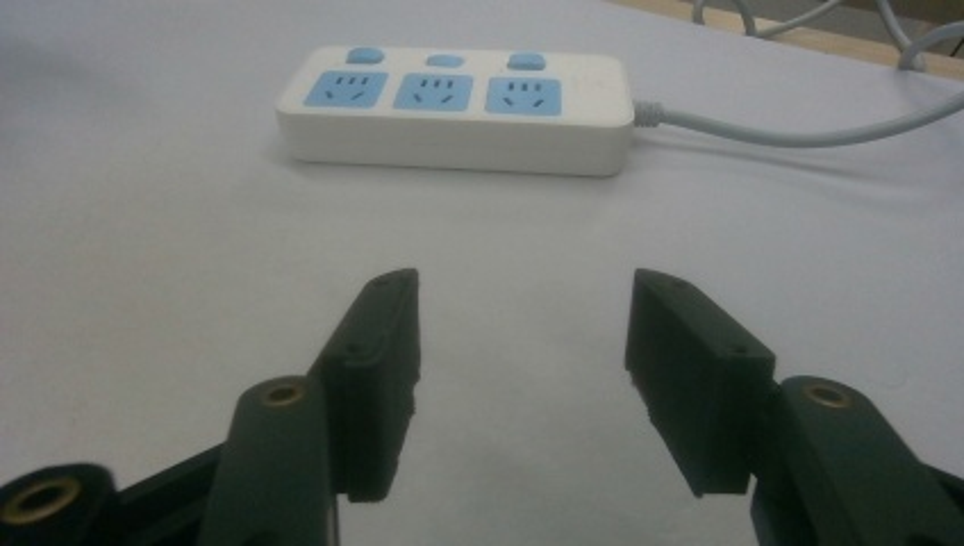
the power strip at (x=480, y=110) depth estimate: 22 cm
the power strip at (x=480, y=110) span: 16 cm
